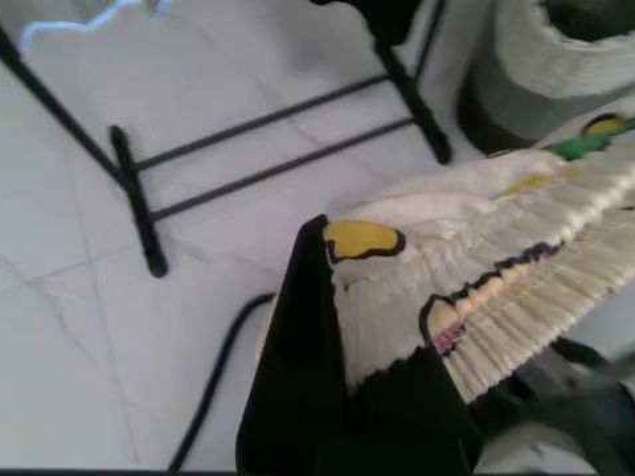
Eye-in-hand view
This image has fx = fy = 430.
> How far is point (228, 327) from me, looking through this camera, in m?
The camera is 0.892 m from point (228, 327).
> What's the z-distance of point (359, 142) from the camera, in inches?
Approximately 41.1 in.
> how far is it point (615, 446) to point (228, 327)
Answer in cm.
Roughly 67.2 cm.
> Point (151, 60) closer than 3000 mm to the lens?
Yep
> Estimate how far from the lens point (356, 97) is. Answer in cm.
It's 108.8 cm away.
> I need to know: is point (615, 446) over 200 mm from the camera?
Yep
